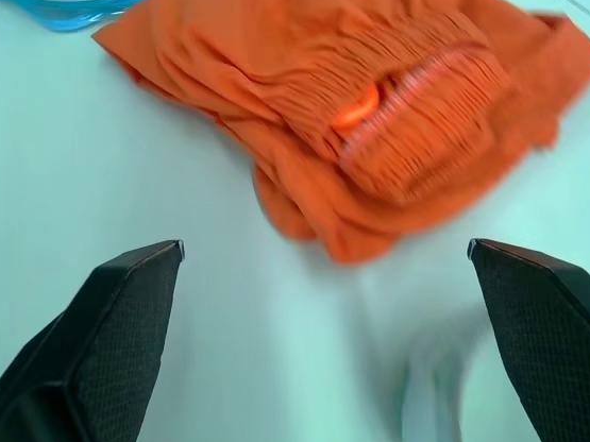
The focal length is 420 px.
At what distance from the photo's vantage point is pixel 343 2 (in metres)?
0.198

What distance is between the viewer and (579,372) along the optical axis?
6.5cm

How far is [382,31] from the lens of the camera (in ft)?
0.643

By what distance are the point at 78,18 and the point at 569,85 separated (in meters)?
0.276

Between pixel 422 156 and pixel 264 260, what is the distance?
3.32 inches

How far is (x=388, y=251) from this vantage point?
0.198 metres

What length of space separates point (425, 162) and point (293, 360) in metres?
0.100

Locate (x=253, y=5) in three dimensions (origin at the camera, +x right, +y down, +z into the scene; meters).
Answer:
(-0.021, -0.107, 0.206)

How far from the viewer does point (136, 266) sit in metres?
0.076

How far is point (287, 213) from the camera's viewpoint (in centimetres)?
19.8

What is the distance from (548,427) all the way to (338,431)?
0.358ft

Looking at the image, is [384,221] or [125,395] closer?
[125,395]

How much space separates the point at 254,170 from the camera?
0.696ft

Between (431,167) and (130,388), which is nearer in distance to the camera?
(130,388)

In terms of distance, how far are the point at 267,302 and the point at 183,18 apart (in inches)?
5.55

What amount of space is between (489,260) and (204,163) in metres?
0.159

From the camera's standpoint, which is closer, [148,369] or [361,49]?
[148,369]

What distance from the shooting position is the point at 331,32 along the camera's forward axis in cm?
19.7

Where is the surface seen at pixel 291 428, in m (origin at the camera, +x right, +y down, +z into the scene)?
(-0.001, 0.083, 0.167)

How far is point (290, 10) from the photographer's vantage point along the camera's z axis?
0.671 ft

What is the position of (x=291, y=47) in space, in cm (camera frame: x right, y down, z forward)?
(-0.2, -8.2, 19.5)
